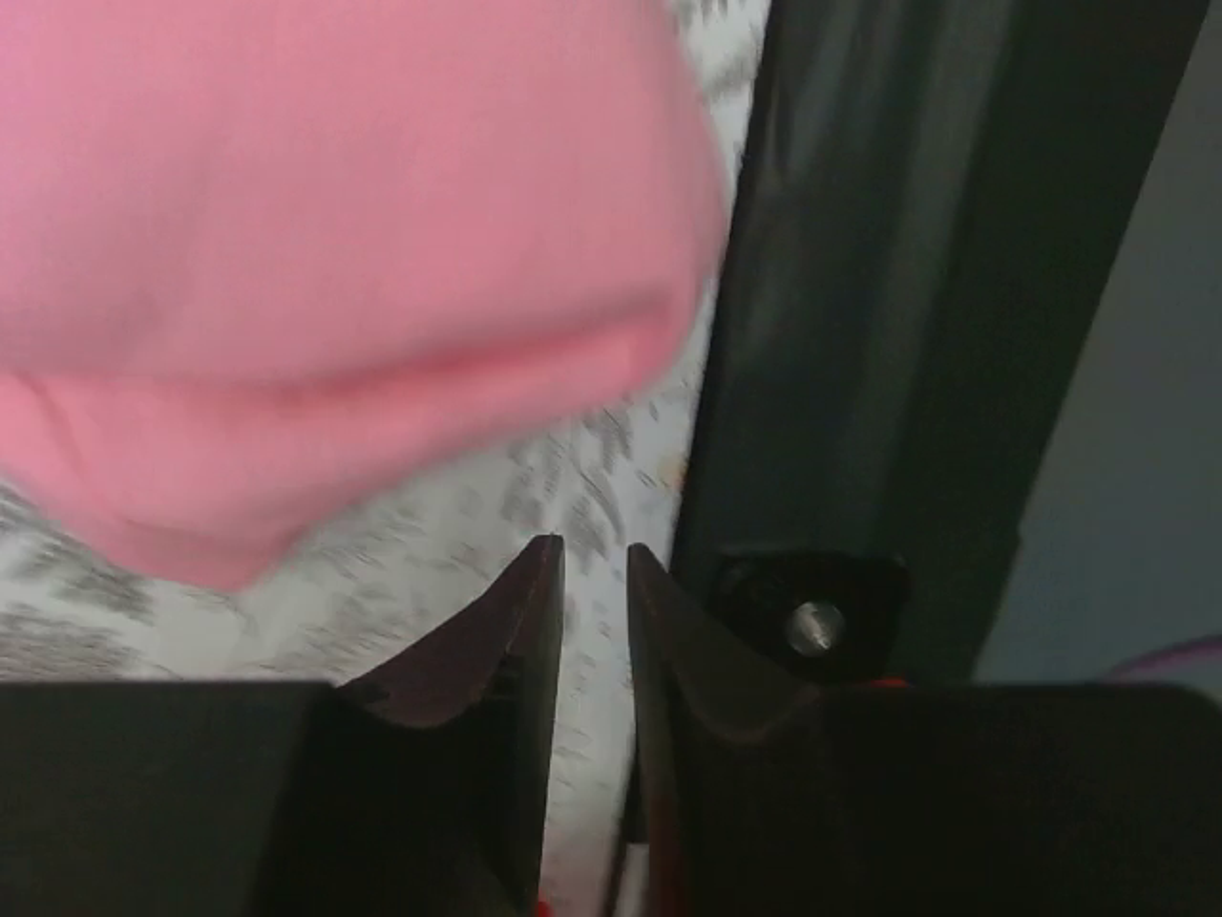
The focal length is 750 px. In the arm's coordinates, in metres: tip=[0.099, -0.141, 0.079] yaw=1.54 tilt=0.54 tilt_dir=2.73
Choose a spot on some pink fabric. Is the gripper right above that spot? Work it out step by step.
Pink fabric: pixel (329, 247)
Spot straight below the gripper: (541, 443)
Offset right in the image ≈ -0.045 m
Offset up in the image ≈ 0.058 m
Image right, in the arm's axes = (cos(yaw), sin(yaw)) = (cos(1.54), sin(1.54)) = (0.031, 1.000)
Image up, in the arm's axes = (-sin(yaw), cos(yaw)) = (-1.000, 0.031)
Move = offset right × image right + offset up × image up = -0.045 × (0.031, 1.000) + 0.058 × (-1.000, 0.031) = (-0.059, -0.043) m
New position = tip + move = (0.099, -0.141) + (-0.059, -0.043) = (0.040, -0.184) m
Length of the move = √((-0.059)² + (-0.043)²) = 0.073 m
Lined up (within 0.02 m)? 0.073 ≥ 0.02, so no
